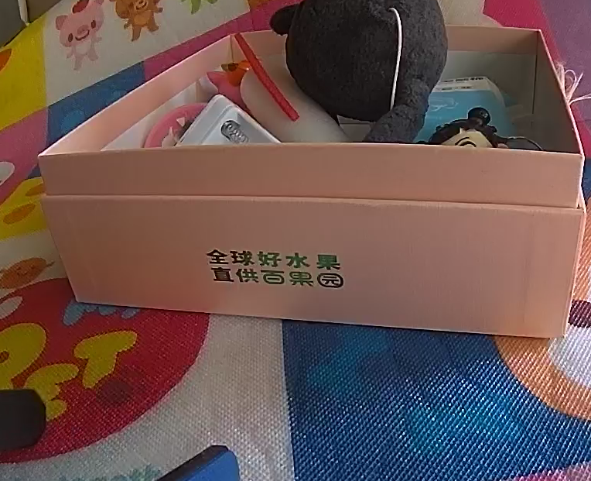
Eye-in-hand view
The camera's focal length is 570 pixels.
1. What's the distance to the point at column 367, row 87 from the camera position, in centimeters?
23.4
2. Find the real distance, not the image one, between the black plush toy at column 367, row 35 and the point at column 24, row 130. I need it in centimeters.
36.4
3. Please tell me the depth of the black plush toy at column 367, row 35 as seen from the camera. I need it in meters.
0.223
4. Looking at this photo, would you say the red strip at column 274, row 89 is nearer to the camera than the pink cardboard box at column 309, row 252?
No.
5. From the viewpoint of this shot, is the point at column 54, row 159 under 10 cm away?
No.
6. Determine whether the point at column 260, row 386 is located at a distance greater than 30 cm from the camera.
No.
